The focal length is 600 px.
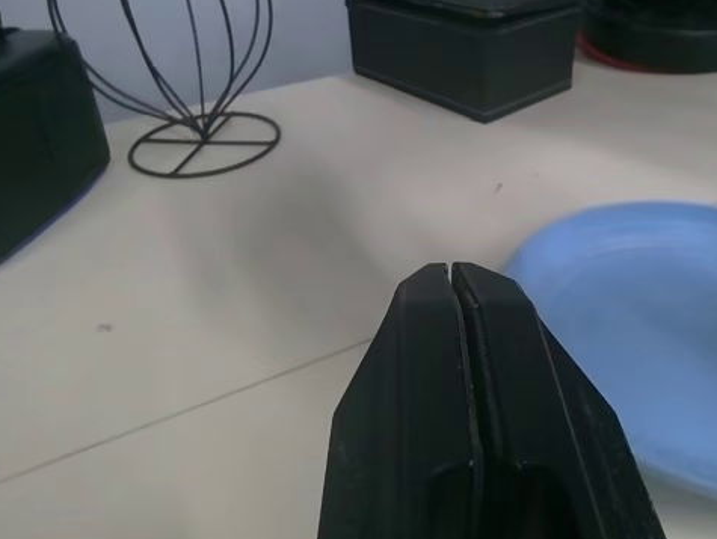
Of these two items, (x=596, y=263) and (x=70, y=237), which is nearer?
(x=596, y=263)

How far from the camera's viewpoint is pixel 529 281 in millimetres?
300

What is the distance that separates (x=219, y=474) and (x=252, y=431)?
2.3 centimetres

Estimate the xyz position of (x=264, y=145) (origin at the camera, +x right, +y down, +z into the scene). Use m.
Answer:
(-0.078, -0.105, 0.508)

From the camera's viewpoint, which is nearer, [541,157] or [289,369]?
[289,369]

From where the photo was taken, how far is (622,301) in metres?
0.296

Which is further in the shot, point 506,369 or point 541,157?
point 541,157

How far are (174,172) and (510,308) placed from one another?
44.4 centimetres

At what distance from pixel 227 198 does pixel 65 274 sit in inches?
4.61

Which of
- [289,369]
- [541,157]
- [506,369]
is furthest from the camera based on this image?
[541,157]

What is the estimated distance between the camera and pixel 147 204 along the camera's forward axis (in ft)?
1.457

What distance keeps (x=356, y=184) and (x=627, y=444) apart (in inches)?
15.15

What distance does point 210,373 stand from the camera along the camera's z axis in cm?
29.2

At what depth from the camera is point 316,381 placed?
0.923 ft

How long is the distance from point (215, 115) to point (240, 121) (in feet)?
0.083

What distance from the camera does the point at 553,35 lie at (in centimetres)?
51.6

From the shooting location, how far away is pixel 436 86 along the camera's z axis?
53.8 cm

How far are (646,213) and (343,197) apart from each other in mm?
199

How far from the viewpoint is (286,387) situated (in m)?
0.280

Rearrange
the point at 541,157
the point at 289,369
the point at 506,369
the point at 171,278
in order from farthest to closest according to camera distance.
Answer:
the point at 541,157 → the point at 171,278 → the point at 289,369 → the point at 506,369

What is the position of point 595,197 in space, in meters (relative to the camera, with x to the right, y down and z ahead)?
(0.160, -0.048, 0.390)

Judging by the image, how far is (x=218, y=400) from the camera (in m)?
0.277

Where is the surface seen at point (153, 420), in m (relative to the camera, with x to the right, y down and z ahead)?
(-0.090, 0.066, 0.273)
